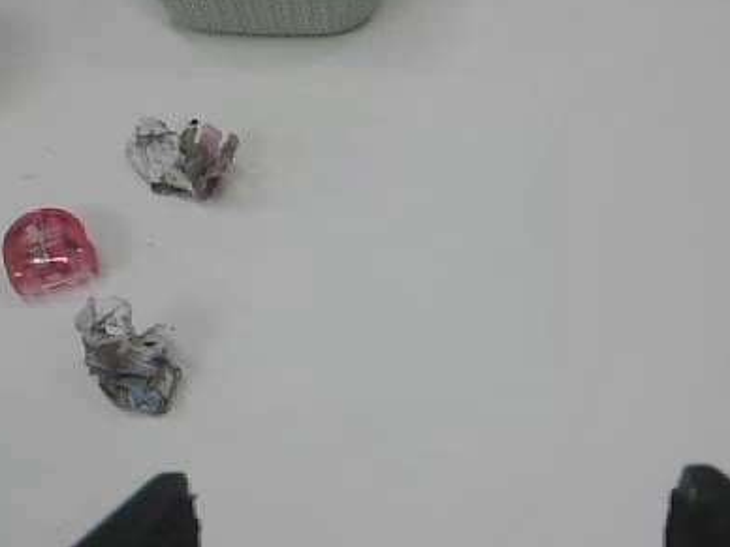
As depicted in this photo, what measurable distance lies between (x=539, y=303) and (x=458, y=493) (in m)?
0.100

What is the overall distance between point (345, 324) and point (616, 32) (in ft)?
0.816

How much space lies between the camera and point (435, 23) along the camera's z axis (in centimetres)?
54.1

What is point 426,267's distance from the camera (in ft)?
1.406

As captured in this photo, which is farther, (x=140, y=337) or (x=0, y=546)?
(x=140, y=337)

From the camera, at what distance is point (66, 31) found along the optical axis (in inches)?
21.93

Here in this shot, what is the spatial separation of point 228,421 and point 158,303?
0.073m

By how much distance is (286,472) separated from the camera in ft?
1.209

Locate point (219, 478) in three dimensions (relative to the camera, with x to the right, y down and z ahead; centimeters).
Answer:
(-5.7, 8.1, 36.9)

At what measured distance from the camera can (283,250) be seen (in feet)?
1.446

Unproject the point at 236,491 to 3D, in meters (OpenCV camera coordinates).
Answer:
(-0.050, 0.086, 0.365)

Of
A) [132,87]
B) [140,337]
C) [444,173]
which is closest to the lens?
[140,337]

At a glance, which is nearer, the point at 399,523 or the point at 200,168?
the point at 399,523

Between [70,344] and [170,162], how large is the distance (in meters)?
0.109

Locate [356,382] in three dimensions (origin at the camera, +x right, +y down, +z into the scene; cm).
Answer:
(-0.4, 4.6, 39.2)

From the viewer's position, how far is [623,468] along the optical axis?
14.09 inches

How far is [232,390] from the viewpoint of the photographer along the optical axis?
1.294 feet

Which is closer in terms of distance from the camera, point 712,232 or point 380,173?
point 712,232

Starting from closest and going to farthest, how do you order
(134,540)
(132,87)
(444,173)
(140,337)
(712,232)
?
(134,540) < (140,337) < (712,232) < (444,173) < (132,87)

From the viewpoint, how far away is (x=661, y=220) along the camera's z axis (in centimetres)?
43.5

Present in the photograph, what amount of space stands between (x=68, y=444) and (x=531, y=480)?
0.187 m

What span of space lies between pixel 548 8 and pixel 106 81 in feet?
0.836

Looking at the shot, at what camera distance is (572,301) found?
41.0 centimetres
